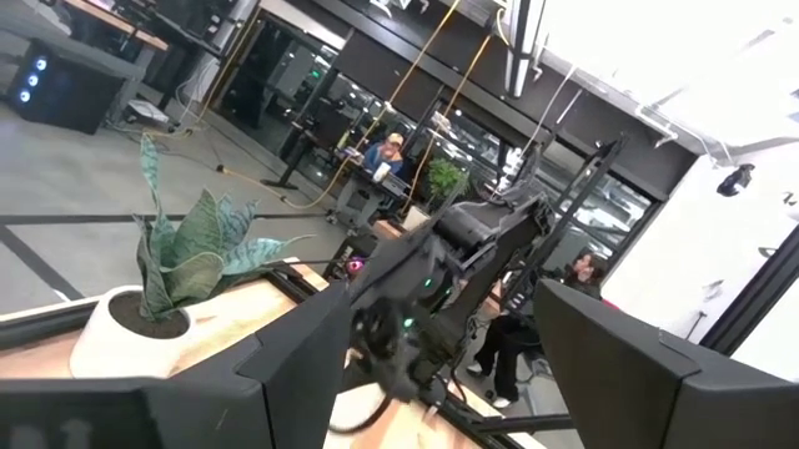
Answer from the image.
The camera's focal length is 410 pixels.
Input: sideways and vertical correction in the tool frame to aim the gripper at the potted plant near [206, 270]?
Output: Left by 19.3 centimeters, then down by 10.7 centimeters
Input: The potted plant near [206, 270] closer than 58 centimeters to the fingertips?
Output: Yes
